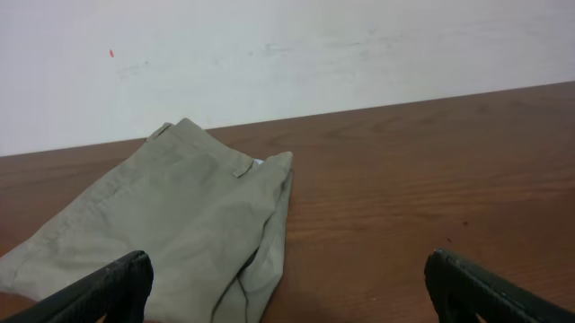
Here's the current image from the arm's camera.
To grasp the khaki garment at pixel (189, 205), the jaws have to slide left.
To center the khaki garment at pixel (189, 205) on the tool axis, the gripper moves 4.6 inches to the left and 4.8 inches down.
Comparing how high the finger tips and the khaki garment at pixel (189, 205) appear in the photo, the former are lower.
